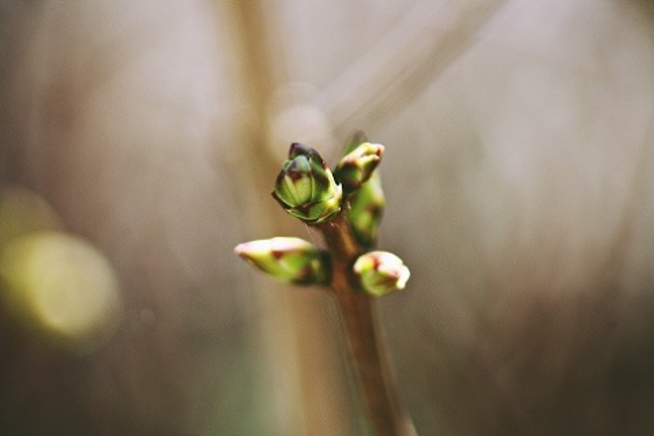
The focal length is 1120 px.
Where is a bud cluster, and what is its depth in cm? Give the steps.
Pixel: (323, 206)
Endpoints: (324, 284), (356, 134)
Size in the image = √((356 − 324)² + (284 − 134)²) = 153 px
Physical size ≈ 1.5 cm
Depth = focal length × physical size / size in the image = 1120 × 1.5 / 153 = 11.0 cm
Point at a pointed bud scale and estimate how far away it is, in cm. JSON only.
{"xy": [288, 259], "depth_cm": 11.2}
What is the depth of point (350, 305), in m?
0.111
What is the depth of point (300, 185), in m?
0.101
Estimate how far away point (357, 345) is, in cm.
11.1
